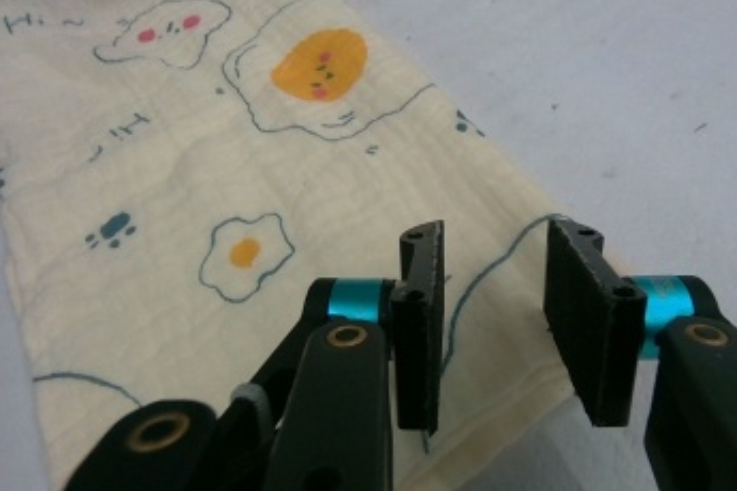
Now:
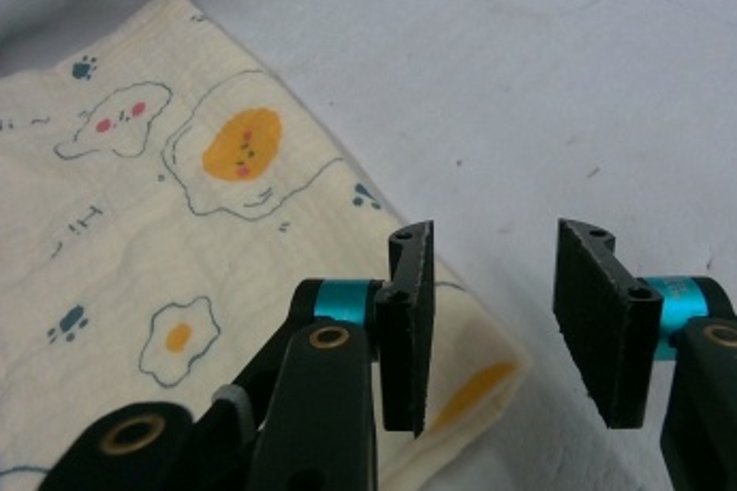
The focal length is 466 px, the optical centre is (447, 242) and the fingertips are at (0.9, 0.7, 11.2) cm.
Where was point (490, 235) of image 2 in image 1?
[592, 178]
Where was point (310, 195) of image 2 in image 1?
[404, 119]
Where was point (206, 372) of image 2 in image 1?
[280, 289]
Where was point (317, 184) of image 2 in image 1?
[412, 108]
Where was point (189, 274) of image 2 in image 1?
[255, 189]
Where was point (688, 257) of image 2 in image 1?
out of view
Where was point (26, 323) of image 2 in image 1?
[60, 226]
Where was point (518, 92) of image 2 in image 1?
[614, 45]
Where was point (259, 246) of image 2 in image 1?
[341, 167]
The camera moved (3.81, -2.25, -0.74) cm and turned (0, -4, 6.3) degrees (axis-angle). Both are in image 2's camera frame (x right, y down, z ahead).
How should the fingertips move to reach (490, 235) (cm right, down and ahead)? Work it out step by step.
Same point in image 1: (592, 178)
Lens distortion: small
Corrected for the turn = (592, 178) rotated by (0, 4, -6.3) degrees = (620, 159)
Parallax in x = 620 − 490 = 130 px
Pixels from centre = 620 − 447 = 173 px
Depth = (focal length × move right − pixels from centre × move ahead) ÷ parallax = (466 × 3.81 − 173 × (-0.74)) ÷ 130 = (1775.46 − (-128.02)) ÷ 130 = 1903.48 ÷ 130 = 14.6 cm
Right of the camera = (x − centre x) × depth ÷ focal length = (490 − 447) × 14.6 ÷ 466 = 1.3 cm
Down from the camera = (y − centre y) × depth ÷ focal length = (235 − 242) × 14.6 ÷ 466 = -0.2 cm
Offset = (right, down, depth) − fingertips = (1.3, -0.2, 14.6) − (0.9, 0.7, 11.2) = (0.4, -0.9, 3.4) cm
Between the fingers? no
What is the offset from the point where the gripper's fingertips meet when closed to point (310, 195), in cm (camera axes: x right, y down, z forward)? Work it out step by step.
Same point in image 1: (404, 119)
Lens distortion: small
Corrected for the turn = (404, 119) rotated by (0, 4, -6.3) degrees = (423, 123)
Parallax in x = 423 − 310 = 113 px
Pixels from centre = 423 − 447 = -24 px
Depth = (focal length × move right − pixels from centre × move ahead) ÷ parallax = (466 × 3.81 − (-24) × (-0.74)) ÷ 113 = (1775.46 − 17.76) ÷ 113 = 1757.7 ÷ 113 = 15.6 cm
Right of the camera = (x − centre x) × depth ÷ focal length = (310 − 447) × 15.6 ÷ 466 = -4.6 cm
Down from the camera = (y − centre y) × depth ÷ focal length = (195 − 242) × 15.6 ÷ 466 = -1.6 cm
Offset = (right, down, depth) − fingertips = (-4.6, -1.6, 15.6) − (0.9, 0.7, 11.2) = (-5.5, -2.3, 4.4) cm
Between the fingers? no
